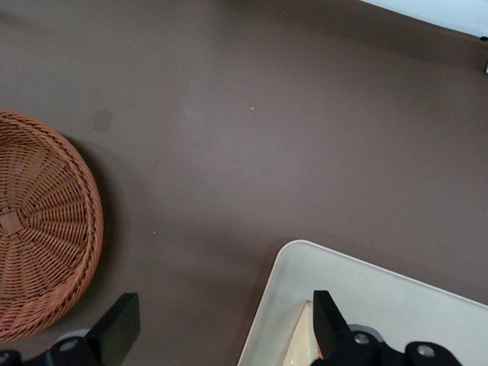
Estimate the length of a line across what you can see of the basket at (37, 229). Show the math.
Real size ≈ 24.3 cm
Edges: (51, 130), (51, 324)
Size in pixels = 324 - 130 = 194 px
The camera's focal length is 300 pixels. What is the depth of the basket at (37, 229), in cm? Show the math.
Distance from the camera = focal length * real size / size in pixels = 300 * 24.3 / 194 = 37.6 cm
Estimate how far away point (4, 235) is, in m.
0.410
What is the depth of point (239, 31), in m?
0.419
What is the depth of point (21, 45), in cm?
43.1
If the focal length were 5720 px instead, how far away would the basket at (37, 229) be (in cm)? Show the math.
Distance from the camera = focal length * real size / size in pixels = 5720 * 24.3 / 194 = 716.5 cm
